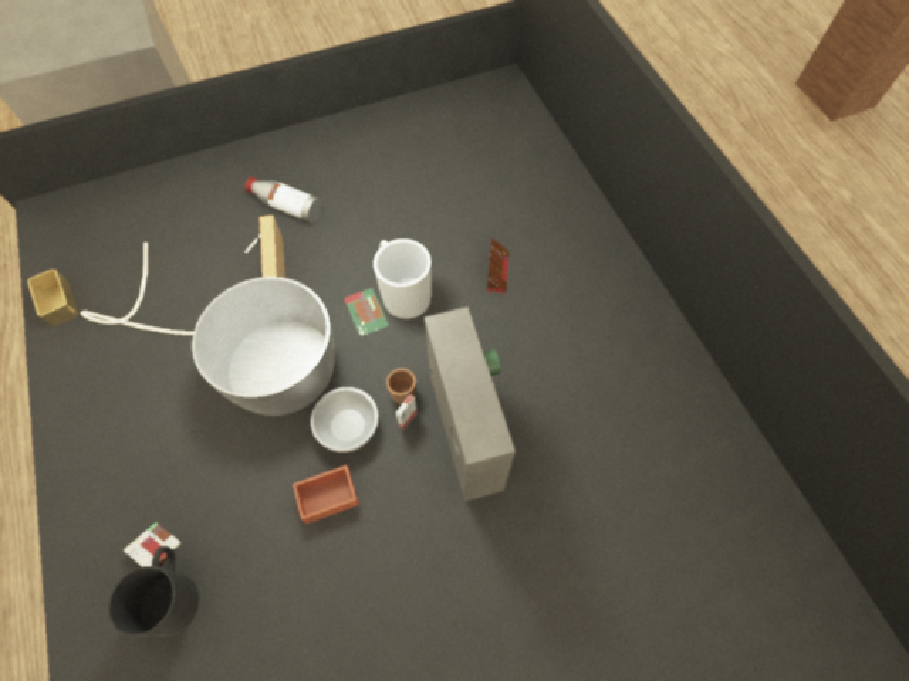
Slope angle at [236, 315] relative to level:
83 degrees
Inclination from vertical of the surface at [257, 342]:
90 degrees
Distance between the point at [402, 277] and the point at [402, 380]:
20.7 cm
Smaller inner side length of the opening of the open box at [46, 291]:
4.4 cm
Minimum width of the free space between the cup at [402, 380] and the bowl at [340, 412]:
3.0 cm
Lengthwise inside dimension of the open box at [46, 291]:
8.4 cm
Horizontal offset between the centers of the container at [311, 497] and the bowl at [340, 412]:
11.6 cm
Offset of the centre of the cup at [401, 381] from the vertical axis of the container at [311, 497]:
20.3 cm
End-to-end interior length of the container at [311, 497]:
7.7 cm
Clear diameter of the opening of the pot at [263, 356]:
20.3 cm
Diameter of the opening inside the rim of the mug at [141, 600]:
8.0 cm
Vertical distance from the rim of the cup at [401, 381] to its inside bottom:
4.4 cm
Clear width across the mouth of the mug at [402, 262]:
8.6 cm
